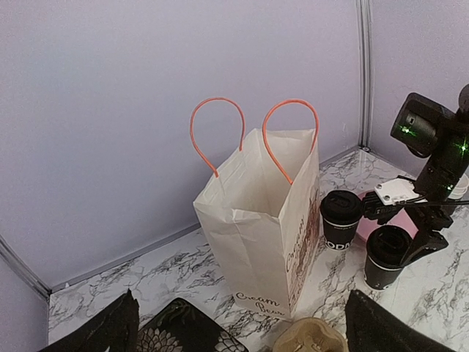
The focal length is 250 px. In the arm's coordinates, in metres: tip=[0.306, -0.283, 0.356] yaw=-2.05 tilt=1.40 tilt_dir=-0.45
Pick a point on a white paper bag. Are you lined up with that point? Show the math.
White paper bag: at (271, 220)
Going straight down, the gripper lands: below the picture
Gap right in the picture ≈ 0.017 m
Gap up in the picture ≈ 0.136 m
Picture right, in the arm's axes = (cos(yaw), sin(yaw)) = (cos(-2.05), sin(-2.05)) = (-0.461, -0.887)
Picture up, in the arm's axes = (-sin(yaw), cos(yaw)) = (0.887, -0.461)
Move = gap right · picture right + gap up · picture up = 0.017 · (-0.461, -0.887) + 0.136 · (0.887, -0.461) = (0.113, -0.078) m
Goal = tip + move = (0.306, -0.283) + (0.113, -0.078) = (0.419, -0.361) m
Length of the move = √(0.113² + (-0.078)²) = 0.137 m
Lined up (within 0.02 m)? 0.137 ≥ 0.02, so no
